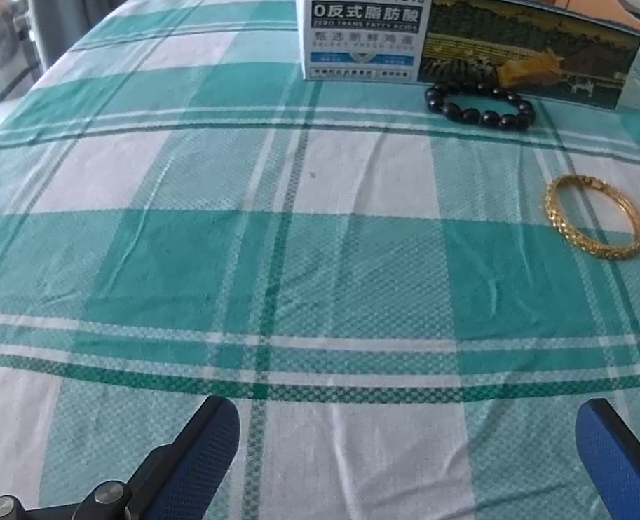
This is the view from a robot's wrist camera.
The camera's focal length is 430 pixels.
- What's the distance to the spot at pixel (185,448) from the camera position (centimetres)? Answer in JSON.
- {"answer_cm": 8.9}
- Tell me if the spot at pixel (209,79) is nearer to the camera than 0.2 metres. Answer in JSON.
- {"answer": false}
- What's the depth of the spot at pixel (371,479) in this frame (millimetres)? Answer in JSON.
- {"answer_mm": 137}
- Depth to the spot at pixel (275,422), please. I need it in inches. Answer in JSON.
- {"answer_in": 6.0}
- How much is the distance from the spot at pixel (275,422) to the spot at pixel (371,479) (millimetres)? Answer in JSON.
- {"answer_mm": 41}
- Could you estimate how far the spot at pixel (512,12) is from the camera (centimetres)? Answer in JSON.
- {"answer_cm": 25.1}
